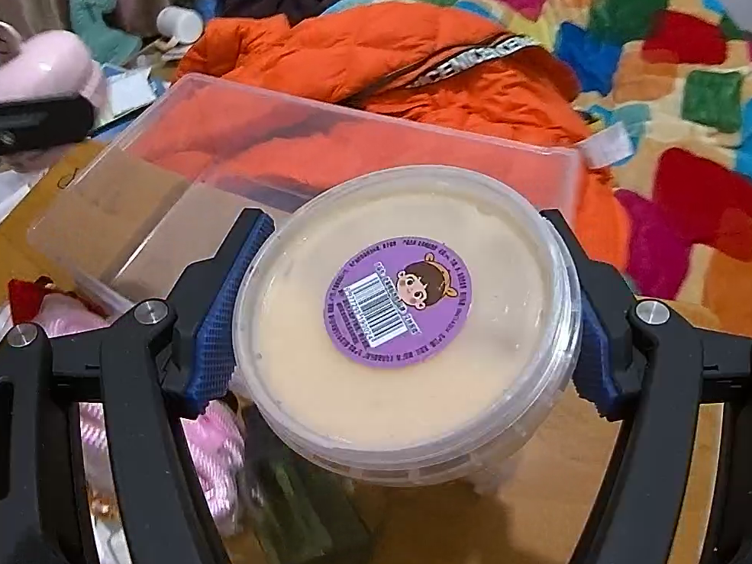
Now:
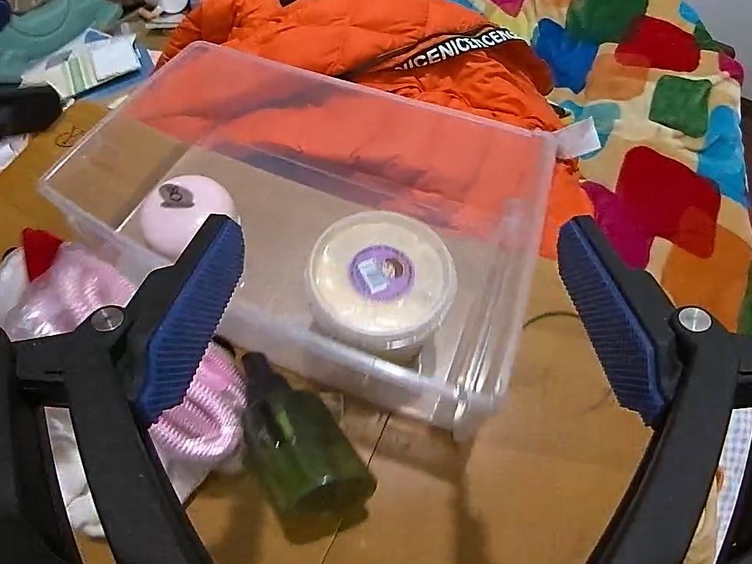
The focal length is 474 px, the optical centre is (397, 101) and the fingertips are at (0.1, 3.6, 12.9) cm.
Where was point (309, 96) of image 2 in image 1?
[314, 124]
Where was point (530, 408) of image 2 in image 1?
[554, 454]
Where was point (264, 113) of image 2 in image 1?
[268, 144]
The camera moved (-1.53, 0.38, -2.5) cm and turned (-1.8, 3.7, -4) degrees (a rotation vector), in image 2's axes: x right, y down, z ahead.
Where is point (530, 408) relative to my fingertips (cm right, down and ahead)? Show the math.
Match in image 1: (554, 454)
Lens distortion: too large to triangulate
Depth ≈ 21.5 cm
Right of the camera ≈ 7.4 cm
Down from the camera ≈ 17.1 cm
Offset = (right, down, depth) − fingertips = (7.4, 17.1, 21.5) − (0.1, 3.6, 12.9) = (7.3, 13.5, 8.6) cm
Between the fingers? no
